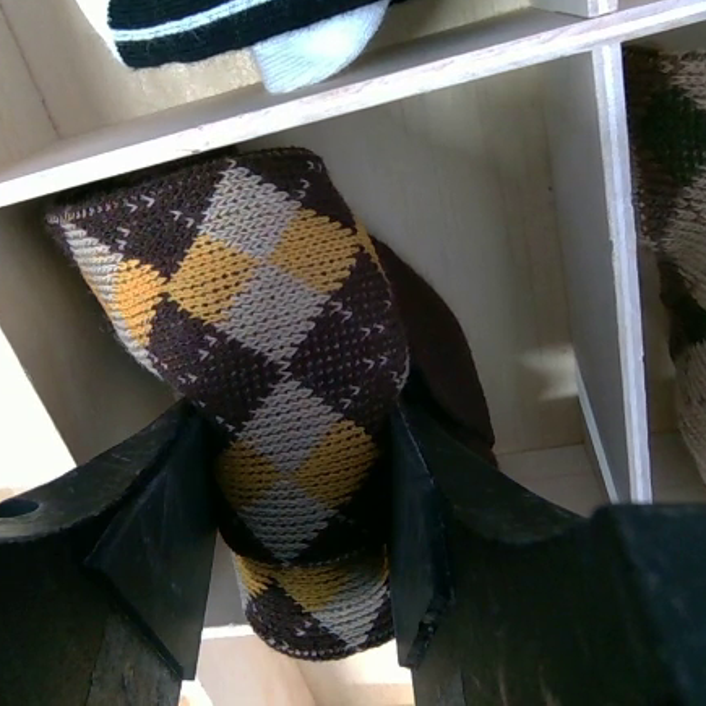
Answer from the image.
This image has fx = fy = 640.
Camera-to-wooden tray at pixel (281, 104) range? about 9.3 cm
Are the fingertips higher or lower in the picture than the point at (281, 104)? lower
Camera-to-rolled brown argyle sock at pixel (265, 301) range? about 10.7 cm
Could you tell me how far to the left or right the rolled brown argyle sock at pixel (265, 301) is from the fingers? left by 0.5 cm
